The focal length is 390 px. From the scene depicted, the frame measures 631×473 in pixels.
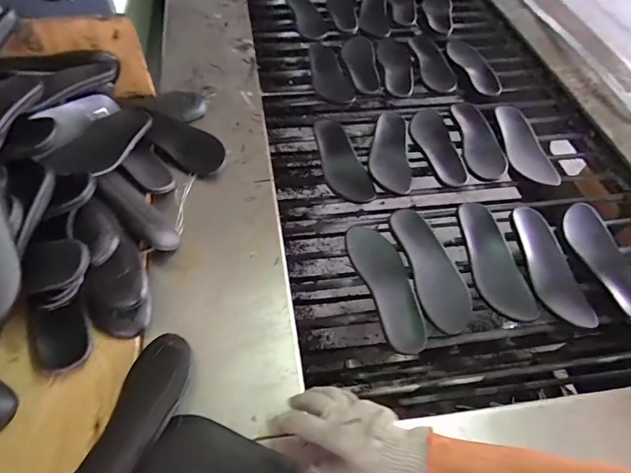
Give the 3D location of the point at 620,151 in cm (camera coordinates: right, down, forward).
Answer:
(65.9, -18.3, 89.5)

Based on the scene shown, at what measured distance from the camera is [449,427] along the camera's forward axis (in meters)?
0.56

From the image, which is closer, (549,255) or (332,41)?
(549,255)

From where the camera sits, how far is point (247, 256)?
68.7 cm

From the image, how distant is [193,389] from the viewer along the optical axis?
0.54 metres

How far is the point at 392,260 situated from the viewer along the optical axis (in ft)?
2.37

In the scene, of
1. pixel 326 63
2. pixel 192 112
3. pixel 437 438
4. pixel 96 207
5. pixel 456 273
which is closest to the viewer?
pixel 437 438

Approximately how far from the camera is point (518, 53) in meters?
1.10

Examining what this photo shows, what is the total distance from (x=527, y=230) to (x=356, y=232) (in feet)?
1.14

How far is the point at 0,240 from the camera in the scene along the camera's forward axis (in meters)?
0.50

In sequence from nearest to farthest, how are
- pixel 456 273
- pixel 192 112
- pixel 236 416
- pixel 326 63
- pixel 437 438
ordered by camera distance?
1. pixel 437 438
2. pixel 236 416
3. pixel 456 273
4. pixel 192 112
5. pixel 326 63

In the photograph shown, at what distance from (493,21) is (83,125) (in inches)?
43.53

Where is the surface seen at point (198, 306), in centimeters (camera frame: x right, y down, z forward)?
(-19.0, 11.3, 62.2)

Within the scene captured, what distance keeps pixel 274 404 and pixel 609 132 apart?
0.94 metres

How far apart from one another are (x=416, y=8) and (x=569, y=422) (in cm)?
117.0

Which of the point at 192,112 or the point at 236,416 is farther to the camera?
the point at 192,112

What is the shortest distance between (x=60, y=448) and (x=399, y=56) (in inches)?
44.71

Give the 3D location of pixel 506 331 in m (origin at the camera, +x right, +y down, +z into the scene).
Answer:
(0.328, 0.164, 0.687)

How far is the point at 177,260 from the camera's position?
67.7 centimetres

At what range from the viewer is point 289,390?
1.853ft

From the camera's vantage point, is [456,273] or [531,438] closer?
[531,438]

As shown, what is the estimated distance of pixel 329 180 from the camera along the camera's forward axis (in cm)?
82.4

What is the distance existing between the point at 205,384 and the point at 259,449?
118 mm
